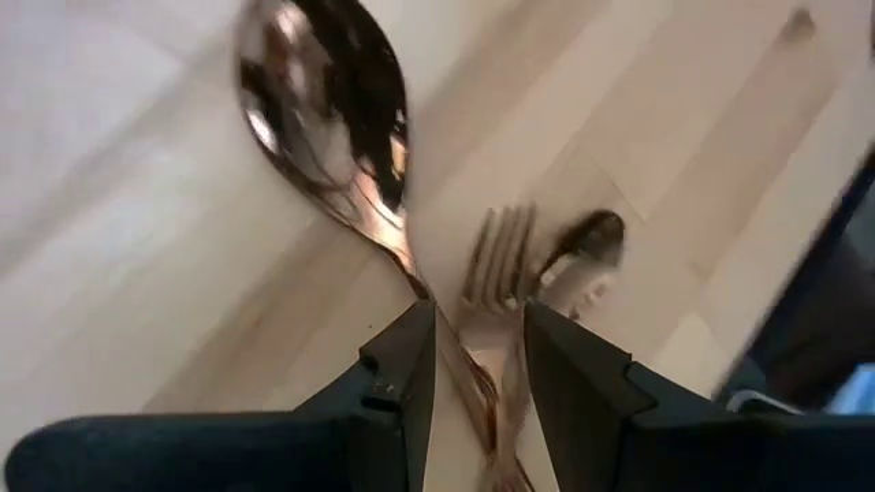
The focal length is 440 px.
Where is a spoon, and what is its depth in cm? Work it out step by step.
Position in the image: (330, 130)
Edges: (269, 160), (408, 141)
Span in pixels = sqrt((408 - 269)^2 + (160 - 141)^2) = 140 px
Actual span ≈ 4.0 cm
Depth = focal length * actual span / span in pixels = 440 * 4.0 / 140 = 12.6 cm
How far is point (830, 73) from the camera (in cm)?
22.2
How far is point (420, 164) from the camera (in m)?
0.140
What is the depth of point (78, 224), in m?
0.107
